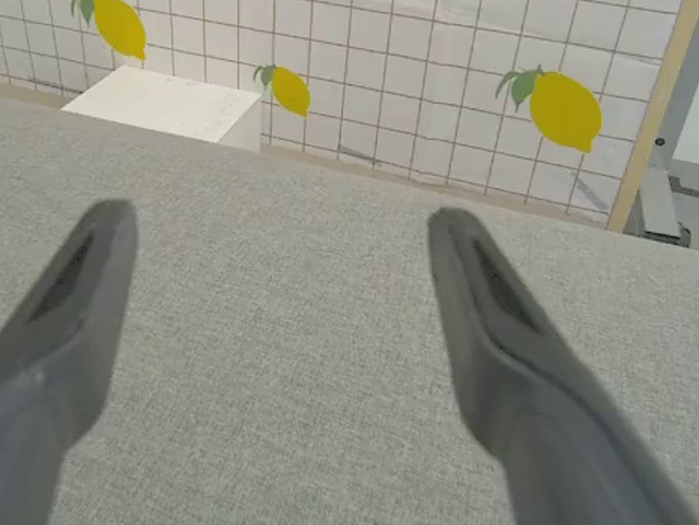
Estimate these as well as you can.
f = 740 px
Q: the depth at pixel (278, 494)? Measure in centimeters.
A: approx. 25.3 centimeters
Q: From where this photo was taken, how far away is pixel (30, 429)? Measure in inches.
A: approx. 2.8 inches
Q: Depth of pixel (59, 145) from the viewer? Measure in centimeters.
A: approx. 42.4 centimeters
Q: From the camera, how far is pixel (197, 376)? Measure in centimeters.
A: approx. 28.8 centimeters
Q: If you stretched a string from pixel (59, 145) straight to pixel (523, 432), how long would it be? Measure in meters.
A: approx. 0.401 meters
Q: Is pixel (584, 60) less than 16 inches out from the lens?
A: no
